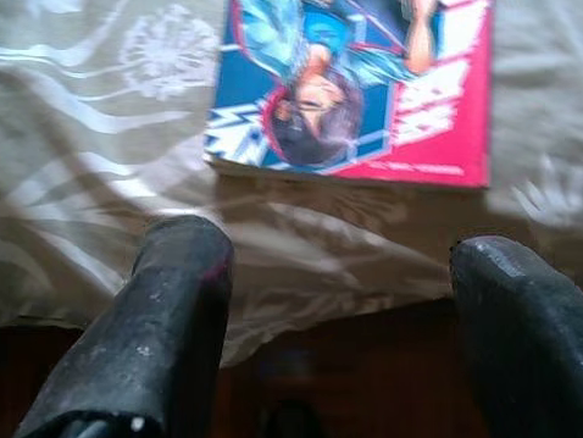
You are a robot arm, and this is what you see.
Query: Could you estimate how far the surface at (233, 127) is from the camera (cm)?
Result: 26.5
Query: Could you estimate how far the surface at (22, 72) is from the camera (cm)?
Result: 28.0
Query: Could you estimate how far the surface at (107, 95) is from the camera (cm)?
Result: 28.4
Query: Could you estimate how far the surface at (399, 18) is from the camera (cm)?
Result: 26.6
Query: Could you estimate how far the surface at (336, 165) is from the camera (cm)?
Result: 26.0
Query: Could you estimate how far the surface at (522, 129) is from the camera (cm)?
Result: 26.5
